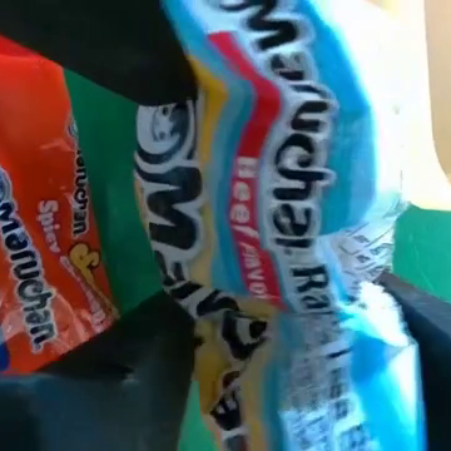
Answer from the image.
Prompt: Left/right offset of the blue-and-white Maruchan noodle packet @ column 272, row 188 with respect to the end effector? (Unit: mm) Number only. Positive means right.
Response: -8

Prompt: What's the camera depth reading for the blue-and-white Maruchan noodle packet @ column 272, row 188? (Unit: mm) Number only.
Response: 63

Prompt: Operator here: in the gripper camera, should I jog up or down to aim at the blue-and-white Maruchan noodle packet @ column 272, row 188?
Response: up

